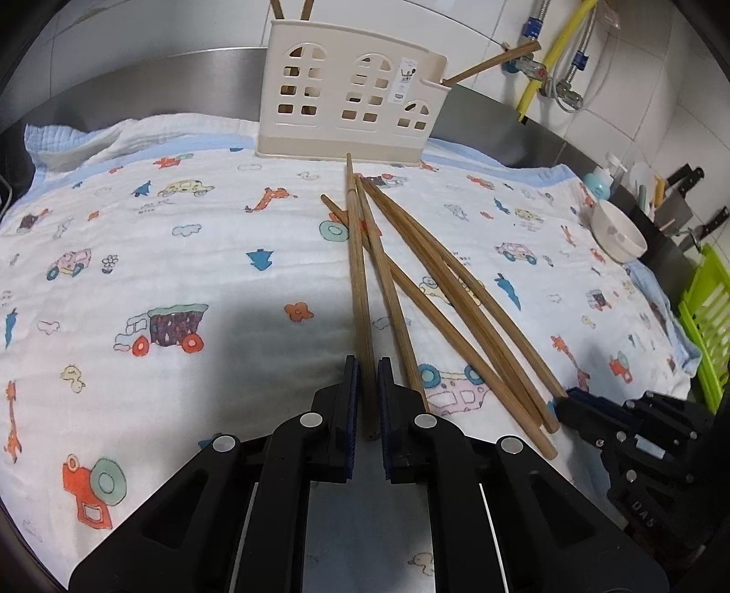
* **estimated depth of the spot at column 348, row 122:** 0.238 m
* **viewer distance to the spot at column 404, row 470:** 0.066 m
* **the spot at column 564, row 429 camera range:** 0.127 m
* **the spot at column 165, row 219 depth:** 0.157 m
